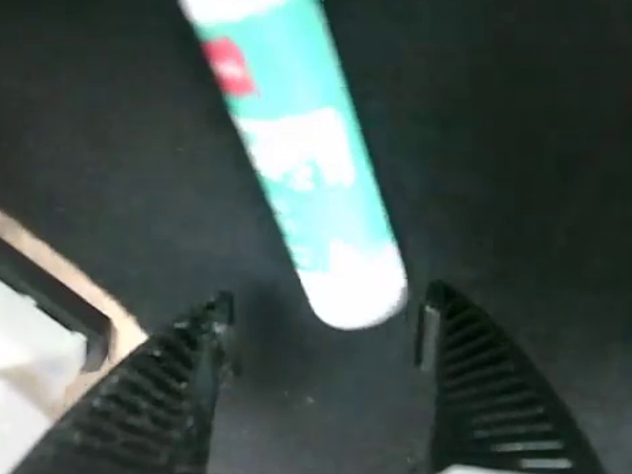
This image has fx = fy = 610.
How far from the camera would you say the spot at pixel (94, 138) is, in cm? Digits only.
12.6
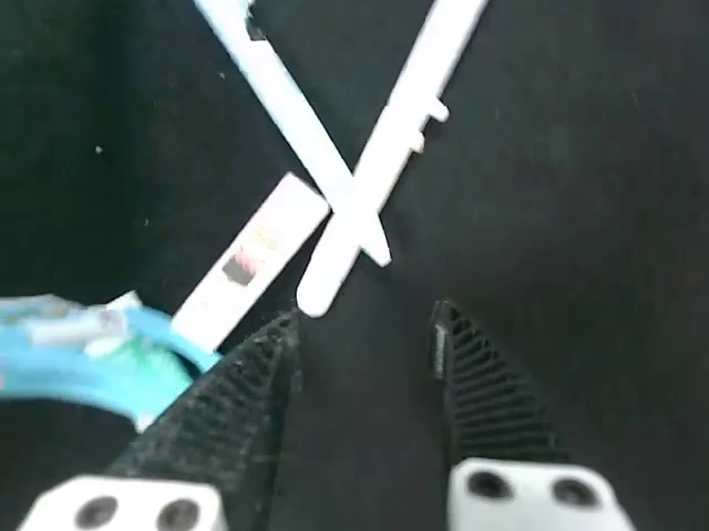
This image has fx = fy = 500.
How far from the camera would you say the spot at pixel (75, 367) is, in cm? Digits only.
15.9
